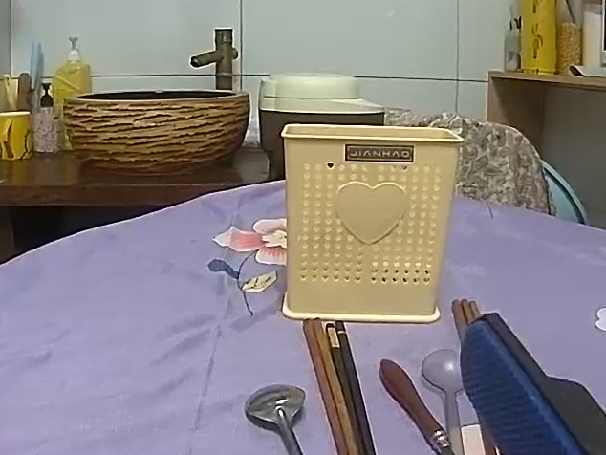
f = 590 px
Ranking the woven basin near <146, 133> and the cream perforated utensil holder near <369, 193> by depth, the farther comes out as the woven basin.
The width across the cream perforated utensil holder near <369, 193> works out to 128 millimetres.
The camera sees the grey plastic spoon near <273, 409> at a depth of 337 millimetres.
